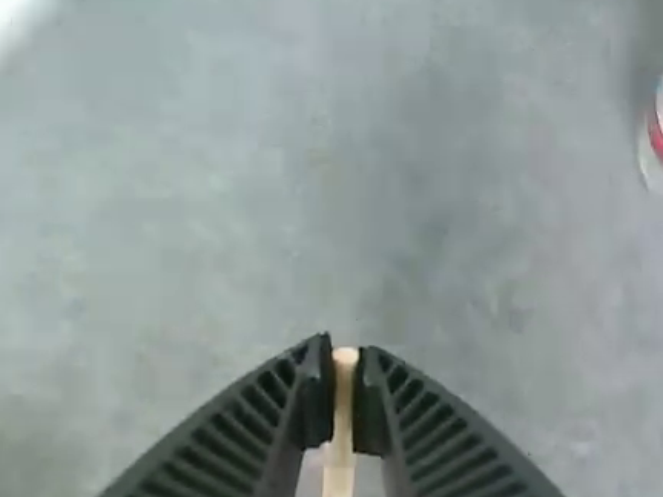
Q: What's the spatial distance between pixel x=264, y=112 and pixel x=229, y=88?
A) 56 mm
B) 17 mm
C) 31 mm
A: C
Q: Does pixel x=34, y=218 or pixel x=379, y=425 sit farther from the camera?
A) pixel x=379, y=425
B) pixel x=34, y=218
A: B
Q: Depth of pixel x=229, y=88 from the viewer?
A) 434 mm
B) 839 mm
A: A
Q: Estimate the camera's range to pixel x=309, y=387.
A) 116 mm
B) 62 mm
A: A
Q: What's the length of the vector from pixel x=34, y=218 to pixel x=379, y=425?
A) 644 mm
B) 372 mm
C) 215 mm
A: B
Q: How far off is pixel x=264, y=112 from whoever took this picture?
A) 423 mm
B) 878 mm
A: A
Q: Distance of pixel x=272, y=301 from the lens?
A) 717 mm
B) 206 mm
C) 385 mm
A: C
